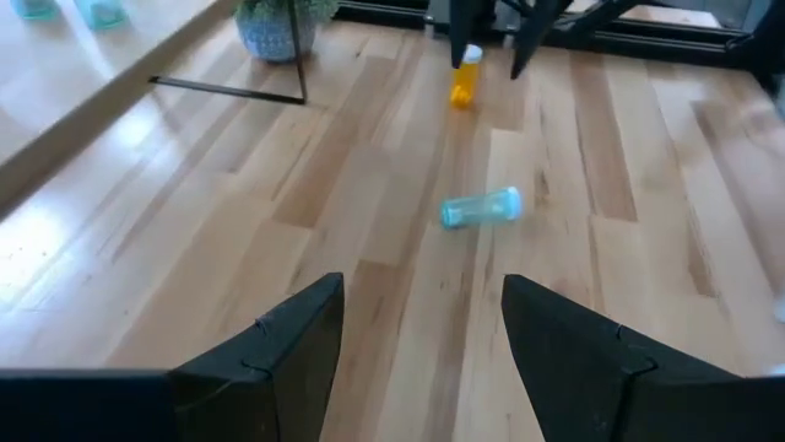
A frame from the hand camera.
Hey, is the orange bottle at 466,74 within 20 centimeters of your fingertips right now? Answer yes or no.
No.

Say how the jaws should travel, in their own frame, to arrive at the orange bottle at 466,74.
Right: 6.3 centimeters, up: 6.1 centimeters, forward: 34.4 centimeters.

